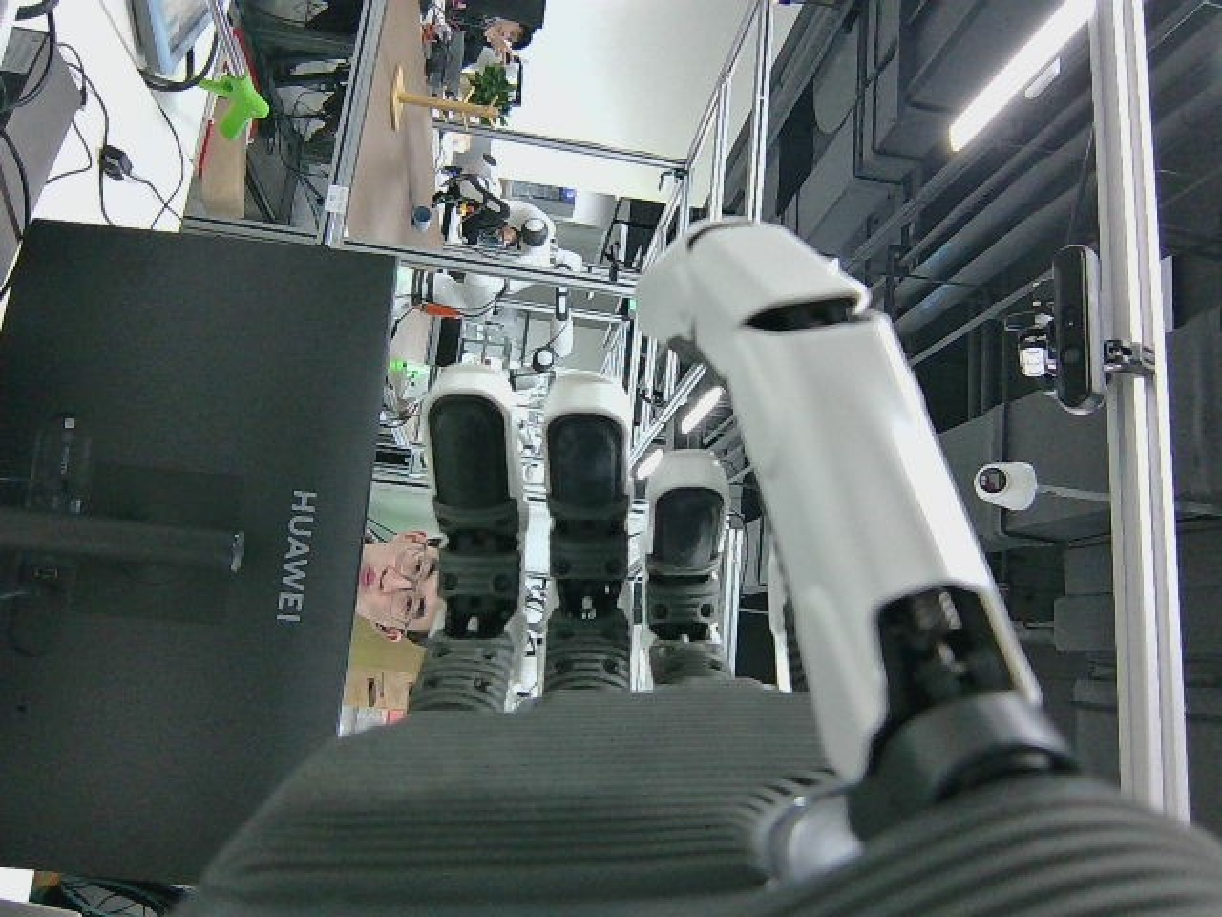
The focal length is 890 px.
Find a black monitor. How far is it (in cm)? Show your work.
Pixel: (218, 363)
Edge pixels: (141, 877), (203, 235)
Size in pixels = sqrt((203 - 141)**2 + (877 - 235)**2) = 645 px
Physical size ~ 52.6 cm
Depth = focal length * physical size / size in pixels = 890 * 52.6 / 645 = 72.6 cm
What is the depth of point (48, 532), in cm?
63.6
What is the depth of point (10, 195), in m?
0.772
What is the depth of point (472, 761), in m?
0.169
